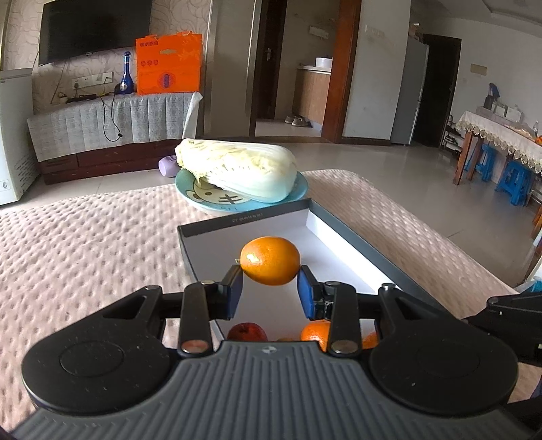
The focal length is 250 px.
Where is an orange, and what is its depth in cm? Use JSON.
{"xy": [270, 260], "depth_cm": 13.8}
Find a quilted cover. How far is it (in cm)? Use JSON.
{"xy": [72, 256], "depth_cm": 23.8}
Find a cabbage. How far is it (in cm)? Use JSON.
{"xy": [258, 171], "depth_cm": 33.9}
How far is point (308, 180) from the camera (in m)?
0.484
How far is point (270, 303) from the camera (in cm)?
22.6
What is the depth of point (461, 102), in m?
2.931
